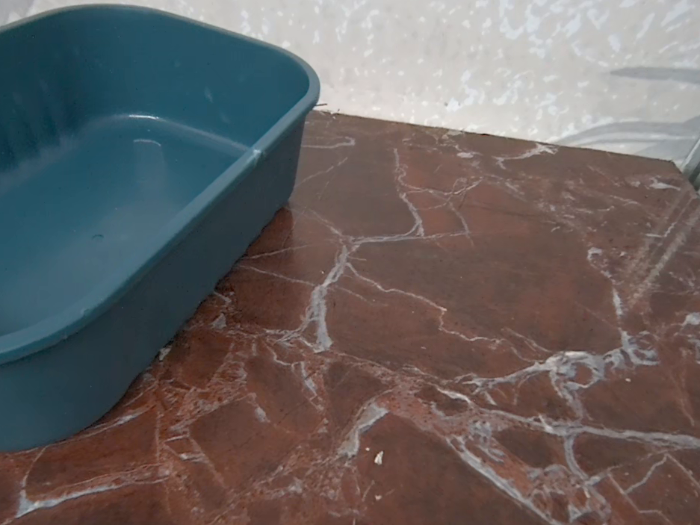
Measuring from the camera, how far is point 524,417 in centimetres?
22.1

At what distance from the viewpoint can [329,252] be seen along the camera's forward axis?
0.28 m

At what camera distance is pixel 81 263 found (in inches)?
9.71

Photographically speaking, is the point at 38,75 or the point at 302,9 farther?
the point at 302,9

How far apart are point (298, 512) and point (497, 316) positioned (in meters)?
0.15

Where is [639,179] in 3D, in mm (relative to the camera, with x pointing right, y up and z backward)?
(219, 56, -400)

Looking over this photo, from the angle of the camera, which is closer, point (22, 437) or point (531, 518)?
point (22, 437)

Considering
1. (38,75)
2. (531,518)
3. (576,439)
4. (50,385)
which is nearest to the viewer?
(50,385)

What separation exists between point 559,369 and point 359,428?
108 mm

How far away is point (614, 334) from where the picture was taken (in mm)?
271

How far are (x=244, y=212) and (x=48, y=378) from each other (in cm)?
11.2

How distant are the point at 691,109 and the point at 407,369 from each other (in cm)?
37.7

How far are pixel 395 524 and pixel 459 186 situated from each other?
233 millimetres

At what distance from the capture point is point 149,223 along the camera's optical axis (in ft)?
0.91

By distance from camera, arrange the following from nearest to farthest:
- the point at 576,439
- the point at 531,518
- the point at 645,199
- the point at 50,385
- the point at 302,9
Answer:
the point at 50,385
the point at 531,518
the point at 576,439
the point at 645,199
the point at 302,9

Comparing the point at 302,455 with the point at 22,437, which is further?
the point at 302,455

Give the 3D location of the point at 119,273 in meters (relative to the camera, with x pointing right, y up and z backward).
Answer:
(-0.072, -0.004, -0.155)

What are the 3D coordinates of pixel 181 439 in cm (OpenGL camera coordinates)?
(-6.6, -6.5, -18.9)

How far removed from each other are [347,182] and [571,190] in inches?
6.41

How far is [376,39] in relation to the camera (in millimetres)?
421

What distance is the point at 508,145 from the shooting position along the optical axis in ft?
1.34

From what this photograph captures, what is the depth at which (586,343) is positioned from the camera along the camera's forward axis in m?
0.26

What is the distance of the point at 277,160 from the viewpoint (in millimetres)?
253
